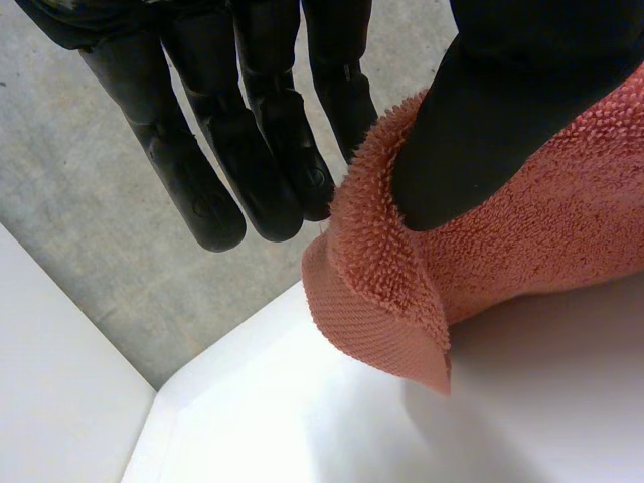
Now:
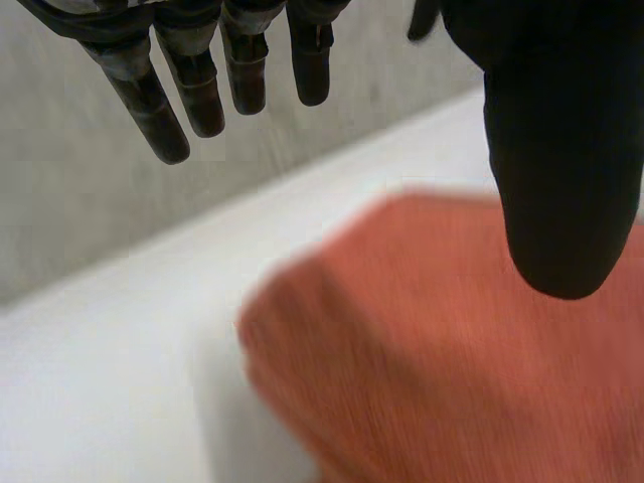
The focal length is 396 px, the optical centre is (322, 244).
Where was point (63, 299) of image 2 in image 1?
[254, 313]
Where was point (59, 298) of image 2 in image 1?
[250, 313]
